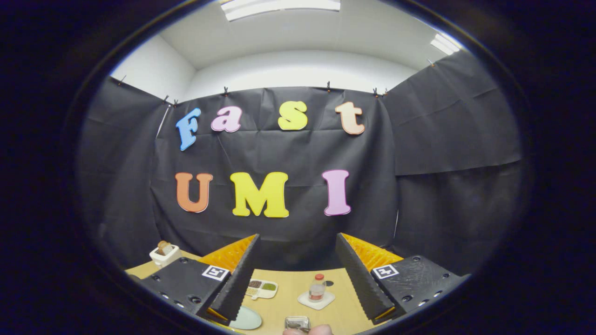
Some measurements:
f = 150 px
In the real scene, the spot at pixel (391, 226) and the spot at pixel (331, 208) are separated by 44.8 centimeters, point to point.
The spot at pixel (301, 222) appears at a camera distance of 78.0 centimeters.
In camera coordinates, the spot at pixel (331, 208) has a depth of 79.7 centimeters.
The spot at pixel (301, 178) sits 81.8 centimeters from the camera.
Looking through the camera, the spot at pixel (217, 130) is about 82.0 centimeters away.
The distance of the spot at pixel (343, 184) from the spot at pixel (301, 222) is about 33.2 centimeters.
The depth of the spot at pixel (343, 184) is 81.5 centimeters.
